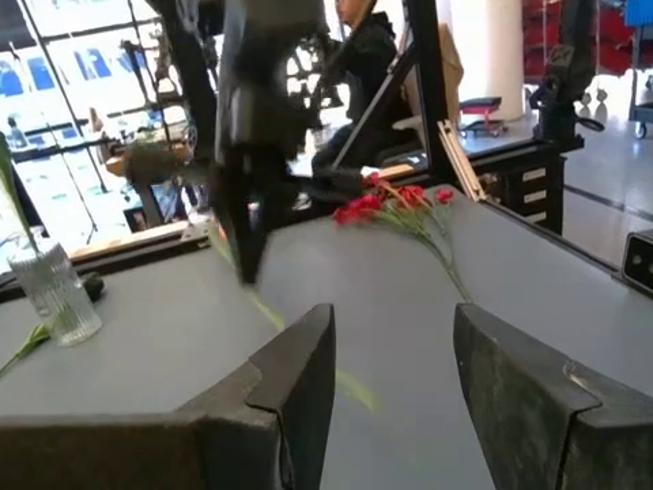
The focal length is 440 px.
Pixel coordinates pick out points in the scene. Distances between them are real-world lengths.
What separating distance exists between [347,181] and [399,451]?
204 millimetres

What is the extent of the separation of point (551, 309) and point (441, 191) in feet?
1.045

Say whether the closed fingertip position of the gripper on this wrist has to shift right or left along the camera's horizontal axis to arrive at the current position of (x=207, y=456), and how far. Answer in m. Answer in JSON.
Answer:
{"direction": "left", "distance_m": 0.027}

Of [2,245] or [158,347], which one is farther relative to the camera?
[2,245]

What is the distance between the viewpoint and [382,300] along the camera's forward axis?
455mm

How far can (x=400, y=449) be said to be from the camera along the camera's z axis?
28.4cm

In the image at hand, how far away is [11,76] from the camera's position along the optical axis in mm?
3738

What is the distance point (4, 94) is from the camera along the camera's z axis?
3.762 metres

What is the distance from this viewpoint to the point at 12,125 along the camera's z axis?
3822mm

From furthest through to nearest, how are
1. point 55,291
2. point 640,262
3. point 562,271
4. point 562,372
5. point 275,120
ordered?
point 55,291, point 562,271, point 640,262, point 275,120, point 562,372

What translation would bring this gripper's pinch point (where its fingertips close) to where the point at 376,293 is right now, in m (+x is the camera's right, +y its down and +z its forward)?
(0.037, 0.032, 0.364)

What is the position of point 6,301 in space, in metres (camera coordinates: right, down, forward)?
(-0.476, 0.084, 0.681)

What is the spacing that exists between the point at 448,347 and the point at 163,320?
0.329m

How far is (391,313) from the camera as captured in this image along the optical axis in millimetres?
431

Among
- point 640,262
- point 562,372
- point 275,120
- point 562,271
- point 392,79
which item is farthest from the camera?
point 392,79

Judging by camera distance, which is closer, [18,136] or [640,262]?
[640,262]

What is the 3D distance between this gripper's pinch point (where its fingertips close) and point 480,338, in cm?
2.8

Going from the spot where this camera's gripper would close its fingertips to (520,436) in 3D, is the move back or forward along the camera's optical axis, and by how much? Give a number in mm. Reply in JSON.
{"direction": "back", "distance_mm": 39}

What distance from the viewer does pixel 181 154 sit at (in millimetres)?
319

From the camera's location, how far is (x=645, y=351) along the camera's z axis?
1.008ft

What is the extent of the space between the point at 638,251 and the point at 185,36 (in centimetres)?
58.4

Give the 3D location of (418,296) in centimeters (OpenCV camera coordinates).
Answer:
(9.5, 5.2, 44.8)

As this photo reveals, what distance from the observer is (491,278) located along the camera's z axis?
447mm

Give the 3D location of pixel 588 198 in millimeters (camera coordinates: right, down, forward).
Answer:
(1553, -279, 2509)

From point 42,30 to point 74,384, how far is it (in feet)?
14.143

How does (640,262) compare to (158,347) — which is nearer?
(640,262)

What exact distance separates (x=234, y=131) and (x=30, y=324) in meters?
0.457
